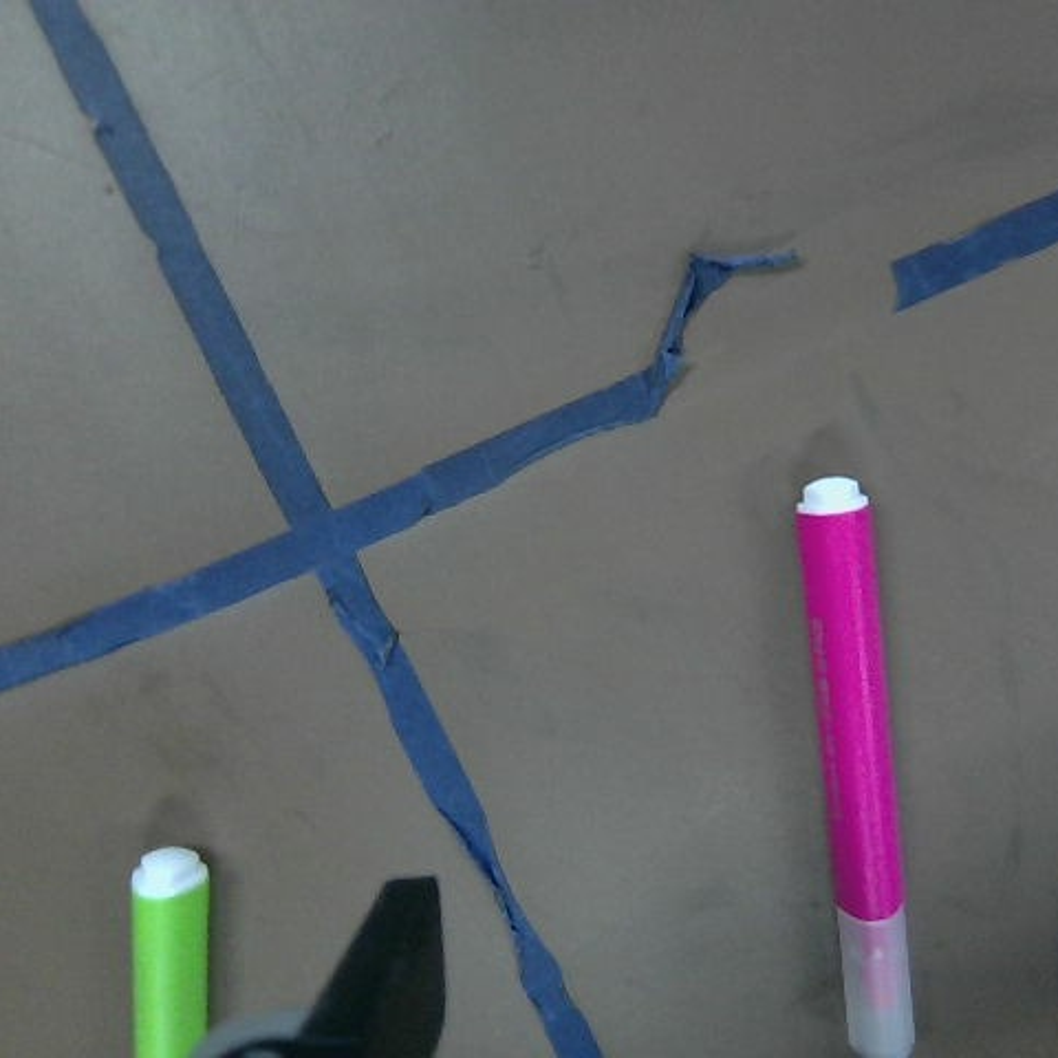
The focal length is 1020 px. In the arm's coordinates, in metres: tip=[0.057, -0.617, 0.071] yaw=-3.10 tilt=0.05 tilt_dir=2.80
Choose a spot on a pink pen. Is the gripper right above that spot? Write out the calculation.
Pink pen: pixel (832, 516)
Going straight down, the gripper lands at: (713, 753)
Error right in the picture ≈ 0.025 m
Error up in the picture ≈ 0.055 m
Picture right, in the arm's axes = (cos(yaw), sin(yaw)) = (cos(-3.10), sin(-3.10)) = (-0.999, -0.042)
Picture up, in the arm's axes = (-sin(yaw), cos(yaw)) = (0.042, -0.999)
Move = error right × picture right + error up × picture up = 0.025 × (-0.999, -0.042) + 0.055 × (0.042, -0.999) = (-0.023, -0.056) m
New position = tip + move = (0.057, -0.617) + (-0.023, -0.056) = (0.034, -0.673) m
Length of the move = √((-0.023)² + (-0.056)²) = 0.061 m
Lined up (within 0.02 m)? 0.061 ≥ 0.02, so no
